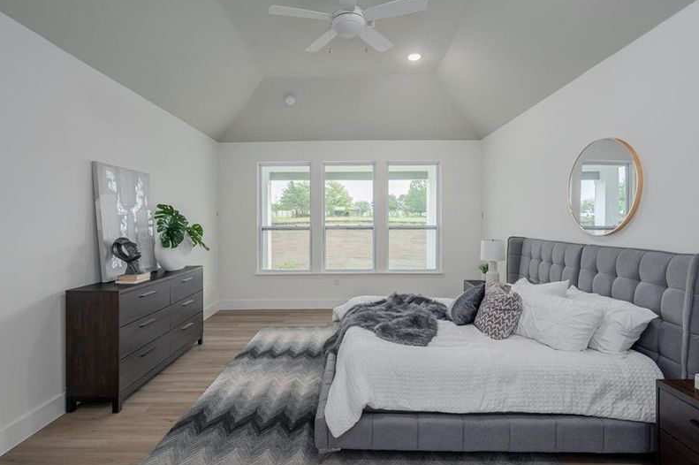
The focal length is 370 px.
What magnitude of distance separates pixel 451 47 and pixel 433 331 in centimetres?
318

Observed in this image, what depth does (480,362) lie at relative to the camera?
7.18 feet

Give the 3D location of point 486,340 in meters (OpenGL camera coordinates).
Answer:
(0.96, -0.76, -2.59)

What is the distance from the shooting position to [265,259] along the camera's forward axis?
6076 mm

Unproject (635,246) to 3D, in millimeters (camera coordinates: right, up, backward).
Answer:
(2038, -95, -2612)

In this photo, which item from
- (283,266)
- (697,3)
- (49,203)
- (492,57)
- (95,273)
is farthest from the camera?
(283,266)

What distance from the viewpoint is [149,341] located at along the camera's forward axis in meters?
3.15

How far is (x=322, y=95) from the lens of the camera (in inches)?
202

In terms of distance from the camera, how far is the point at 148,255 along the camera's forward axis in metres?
3.86

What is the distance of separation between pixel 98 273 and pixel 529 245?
4.16 meters

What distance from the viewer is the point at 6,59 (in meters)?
2.26

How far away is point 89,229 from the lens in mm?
3006

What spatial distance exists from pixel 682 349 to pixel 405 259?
13.5 ft

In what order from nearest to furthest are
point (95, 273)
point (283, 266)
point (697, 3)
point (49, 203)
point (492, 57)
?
point (697, 3)
point (49, 203)
point (95, 273)
point (492, 57)
point (283, 266)

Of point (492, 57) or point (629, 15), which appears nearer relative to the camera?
point (629, 15)

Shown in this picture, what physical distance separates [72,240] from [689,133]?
427 cm

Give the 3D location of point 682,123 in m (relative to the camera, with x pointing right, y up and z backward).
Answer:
(2.02, 0.66, -2.22)

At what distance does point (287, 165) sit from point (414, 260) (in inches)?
103

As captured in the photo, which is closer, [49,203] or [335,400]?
[335,400]

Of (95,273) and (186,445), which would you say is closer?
(186,445)

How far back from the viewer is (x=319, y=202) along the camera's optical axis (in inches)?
235

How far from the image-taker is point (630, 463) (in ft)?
7.10

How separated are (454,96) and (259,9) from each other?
286cm
